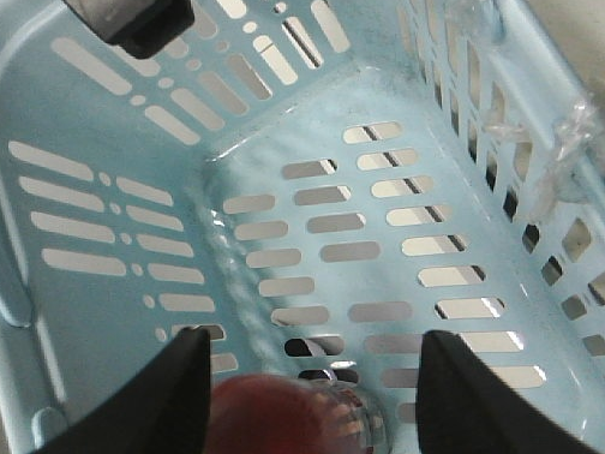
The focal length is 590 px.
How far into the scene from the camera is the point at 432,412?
10.9cm

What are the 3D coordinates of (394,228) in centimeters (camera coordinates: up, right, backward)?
(-0.1, 5.1, -32.6)

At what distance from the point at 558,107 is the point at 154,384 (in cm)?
10.8

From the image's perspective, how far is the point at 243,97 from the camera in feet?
1.138

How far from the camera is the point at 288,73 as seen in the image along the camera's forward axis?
0.346 m

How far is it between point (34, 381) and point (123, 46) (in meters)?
0.114

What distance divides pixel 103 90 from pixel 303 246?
0.134m

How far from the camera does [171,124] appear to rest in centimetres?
33.7

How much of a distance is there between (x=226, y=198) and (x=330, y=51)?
10.8cm

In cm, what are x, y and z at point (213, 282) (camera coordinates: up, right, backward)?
(-3.2, -5.0, -33.6)

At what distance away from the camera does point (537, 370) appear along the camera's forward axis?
0.282 meters

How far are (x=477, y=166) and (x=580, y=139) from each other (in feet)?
0.542

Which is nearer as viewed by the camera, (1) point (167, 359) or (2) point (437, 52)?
(1) point (167, 359)

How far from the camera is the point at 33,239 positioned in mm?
231

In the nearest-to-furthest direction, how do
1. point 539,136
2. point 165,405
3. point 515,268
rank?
point 165,405 → point 539,136 → point 515,268

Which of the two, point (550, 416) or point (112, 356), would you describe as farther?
point (550, 416)

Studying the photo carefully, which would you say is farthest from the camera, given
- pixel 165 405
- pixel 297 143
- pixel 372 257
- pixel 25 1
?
pixel 297 143

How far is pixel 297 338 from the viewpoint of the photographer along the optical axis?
1.080ft

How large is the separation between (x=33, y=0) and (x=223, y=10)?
0.296 ft

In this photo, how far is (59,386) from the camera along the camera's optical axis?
0.680 ft

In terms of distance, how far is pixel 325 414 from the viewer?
241mm

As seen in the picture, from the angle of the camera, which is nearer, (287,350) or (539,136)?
(539,136)

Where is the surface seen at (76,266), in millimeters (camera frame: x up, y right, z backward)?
(-17, -96, -256)
